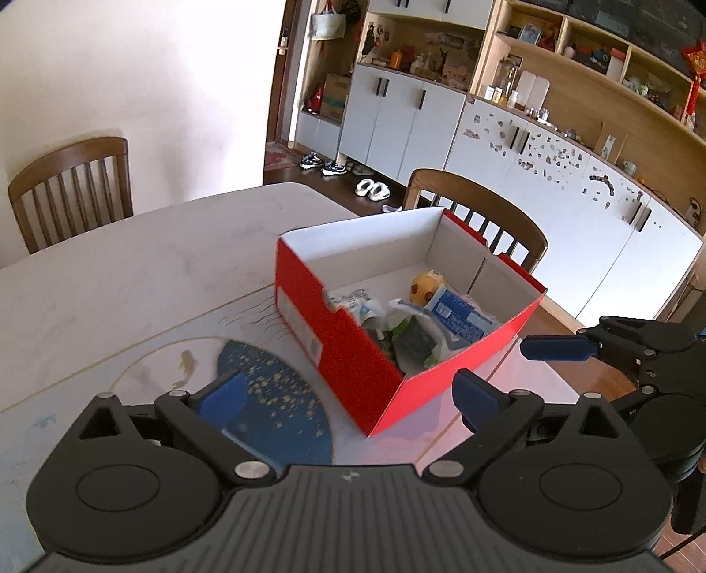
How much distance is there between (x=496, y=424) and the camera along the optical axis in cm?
7.7

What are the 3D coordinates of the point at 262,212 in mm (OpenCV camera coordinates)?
(-164, -153, 592)

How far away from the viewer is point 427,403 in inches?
14.02

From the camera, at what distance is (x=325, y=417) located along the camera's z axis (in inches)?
12.73

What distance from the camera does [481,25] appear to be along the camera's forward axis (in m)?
1.380

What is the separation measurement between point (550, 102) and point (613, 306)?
51.71 inches

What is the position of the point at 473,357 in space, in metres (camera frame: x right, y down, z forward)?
(0.129, 0.066, 0.323)

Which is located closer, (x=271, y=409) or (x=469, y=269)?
(x=271, y=409)

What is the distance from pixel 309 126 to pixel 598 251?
255.4 cm

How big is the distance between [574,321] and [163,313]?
6.971 ft

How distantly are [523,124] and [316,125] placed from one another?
183.6cm

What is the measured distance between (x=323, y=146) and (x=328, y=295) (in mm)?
2791

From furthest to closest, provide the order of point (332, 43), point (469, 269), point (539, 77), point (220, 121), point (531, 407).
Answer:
point (332, 43), point (539, 77), point (220, 121), point (469, 269), point (531, 407)

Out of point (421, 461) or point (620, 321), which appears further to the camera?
point (421, 461)

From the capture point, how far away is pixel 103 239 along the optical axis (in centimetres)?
44.8

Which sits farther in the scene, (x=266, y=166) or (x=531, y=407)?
(x=266, y=166)

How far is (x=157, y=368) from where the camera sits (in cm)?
31.7

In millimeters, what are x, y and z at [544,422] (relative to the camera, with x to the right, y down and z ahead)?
(57, 37, 79)

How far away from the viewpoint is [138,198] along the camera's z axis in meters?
1.038

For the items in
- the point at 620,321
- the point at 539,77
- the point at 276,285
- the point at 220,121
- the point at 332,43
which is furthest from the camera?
the point at 332,43

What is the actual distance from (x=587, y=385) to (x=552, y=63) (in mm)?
1962

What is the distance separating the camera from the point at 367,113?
2.262 metres

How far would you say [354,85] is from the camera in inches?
87.58
